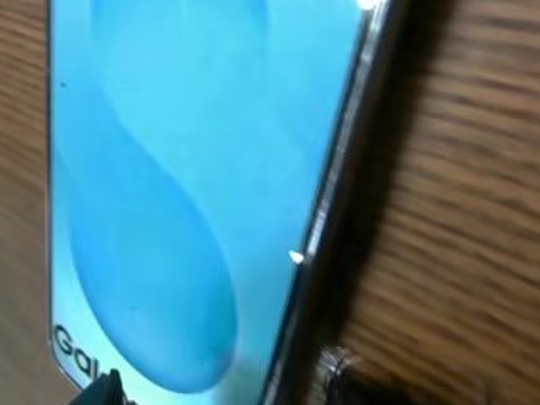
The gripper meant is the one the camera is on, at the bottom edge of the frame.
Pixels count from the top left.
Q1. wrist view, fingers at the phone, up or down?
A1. up

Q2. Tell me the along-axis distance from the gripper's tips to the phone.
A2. 8 millimetres

